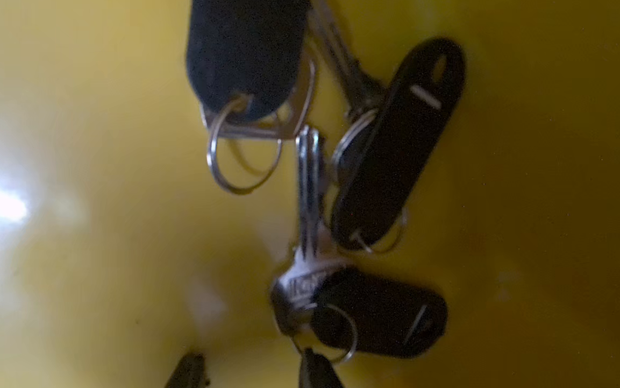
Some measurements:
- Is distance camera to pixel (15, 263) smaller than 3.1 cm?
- No
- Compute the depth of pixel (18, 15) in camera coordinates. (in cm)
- 5.3 cm
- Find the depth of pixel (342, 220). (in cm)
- 9.3 cm
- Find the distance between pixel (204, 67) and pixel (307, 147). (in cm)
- 3.0 cm
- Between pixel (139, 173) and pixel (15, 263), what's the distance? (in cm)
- 3.1 cm
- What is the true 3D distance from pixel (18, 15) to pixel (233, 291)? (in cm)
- 7.1 cm
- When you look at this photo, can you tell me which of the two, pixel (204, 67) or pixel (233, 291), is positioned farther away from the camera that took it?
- Pixel (233, 291)
